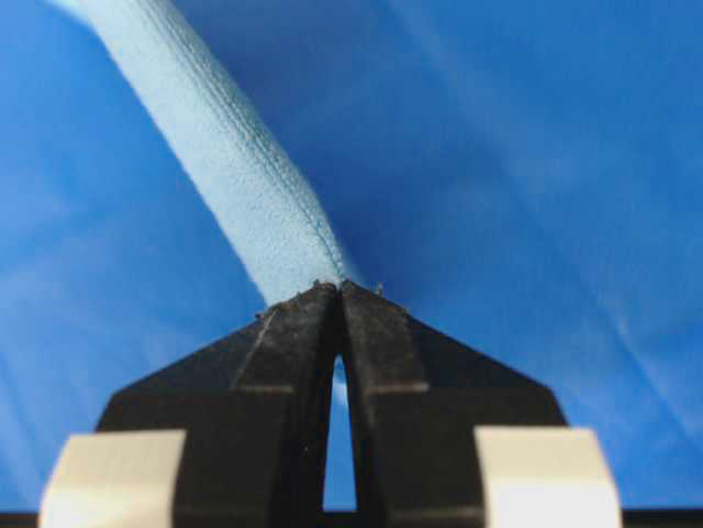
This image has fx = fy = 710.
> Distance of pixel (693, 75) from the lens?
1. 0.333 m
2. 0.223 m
1. 0.333 m
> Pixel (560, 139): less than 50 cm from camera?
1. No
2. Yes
2. Yes
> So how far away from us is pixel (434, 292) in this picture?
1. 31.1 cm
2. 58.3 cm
1. 31.1 cm
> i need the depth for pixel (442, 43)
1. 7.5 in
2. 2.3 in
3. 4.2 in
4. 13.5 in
4. 13.5 in
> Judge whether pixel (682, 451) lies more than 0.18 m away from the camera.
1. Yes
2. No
1. Yes
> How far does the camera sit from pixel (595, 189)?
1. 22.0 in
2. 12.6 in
2. 12.6 in
